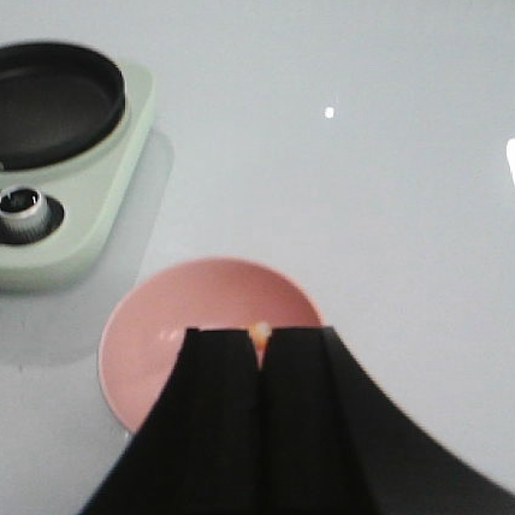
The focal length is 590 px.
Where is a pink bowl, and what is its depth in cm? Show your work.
Position in the image: (151, 342)
Edges: (100, 377), (281, 274)
Apparent size = sqrt((281 - 100)^2 + (377 - 274)^2) = 208 px
True size ≈ 12.7 cm
Distance from the camera = focal length * true size / apparent size = 590 * 12.7 / 208 = 36.0 cm
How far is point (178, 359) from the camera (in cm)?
10.3
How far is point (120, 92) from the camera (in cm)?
49.5
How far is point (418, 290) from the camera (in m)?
0.449
